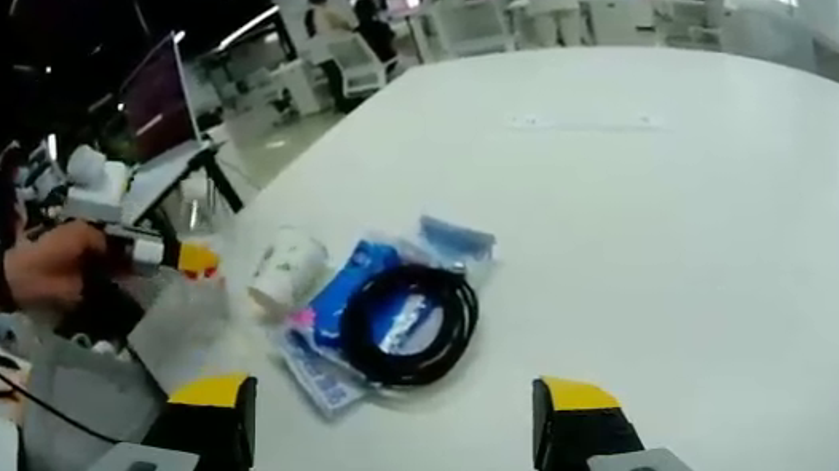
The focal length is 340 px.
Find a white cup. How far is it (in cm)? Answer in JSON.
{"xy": [294, 261], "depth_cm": 34.6}
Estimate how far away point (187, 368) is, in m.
0.335
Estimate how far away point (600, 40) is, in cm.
223.8
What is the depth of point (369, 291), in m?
0.290
